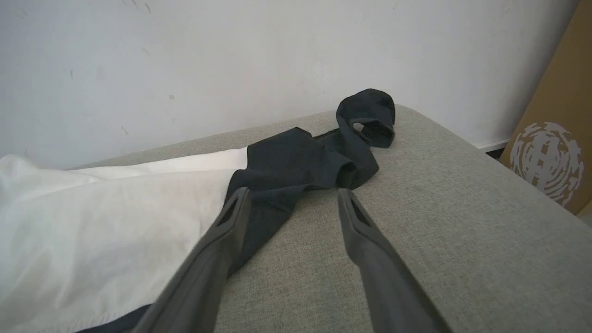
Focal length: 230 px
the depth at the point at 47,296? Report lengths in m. about 0.171 m
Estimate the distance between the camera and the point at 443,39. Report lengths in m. about 0.465 m
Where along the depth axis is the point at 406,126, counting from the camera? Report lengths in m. about 0.341 m
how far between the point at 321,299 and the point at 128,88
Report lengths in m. about 0.491 m
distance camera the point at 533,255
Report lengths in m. about 0.160 m
